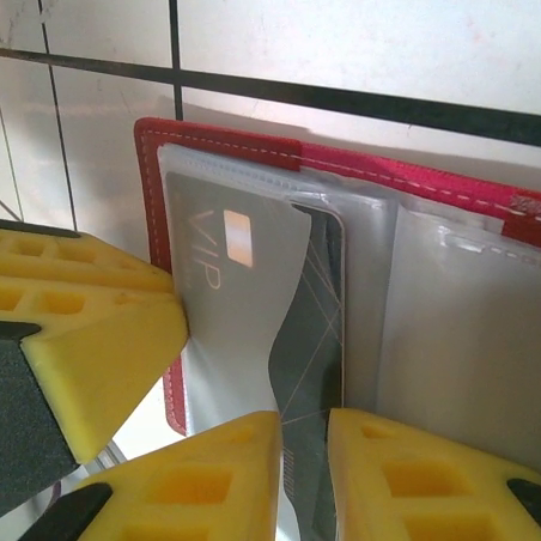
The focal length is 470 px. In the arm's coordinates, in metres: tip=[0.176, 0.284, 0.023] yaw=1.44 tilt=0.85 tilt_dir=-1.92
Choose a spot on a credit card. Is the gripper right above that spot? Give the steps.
Credit card: at (315, 326)
Going straight down, the gripper lands at: (327, 420)
Gap right in the image ≈ -0.003 m
Gap up in the image ≈ 0.021 m
Image right, in the arm's axes = (cos(yaw), sin(yaw)) = (cos(1.44), sin(1.44)) = (0.130, 0.991)
Image up, in the arm's axes = (-sin(yaw), cos(yaw)) = (-0.991, 0.130)
Move = gap right × image right + gap up × image up = -0.003 × (0.130, 0.991) + 0.021 × (-0.991, 0.130) = (-0.021, 0.000) m
New position = tip + move = (0.176, 0.284) + (-0.021, 0.000) = (0.155, 0.284) m
Length of the move = √((-0.021)² + 0.000²) = 0.021 m
Lined up (within 0.02 m)? 0.021 ≥ 0.02, so no
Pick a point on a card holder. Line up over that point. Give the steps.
Card holder: at (429, 182)
Going straight down, the gripper lands at: (327, 420)
Gap right in the image ≈ 0.019 m
Gap up in the image ≈ 0.050 m
Image right, in the arm's axes = (cos(yaw), sin(yaw)) = (cos(1.44), sin(1.44)) = (0.130, 0.991)
Image up, in the arm's axes = (-sin(yaw), cos(yaw)) = (-0.991, 0.130)
Move = gap right × image right + gap up × image up = 0.019 × (0.130, 0.991) + 0.050 × (-0.991, 0.130) = (-0.047, 0.025) m
New position = tip + move = (0.176, 0.284) + (-0.047, 0.025) = (0.129, 0.309) m
Length of the move = √((-0.047)² + 0.025²) = 0.053 m
Already lined up (within 0.02 m)? 0.053 ≥ 0.02, so no
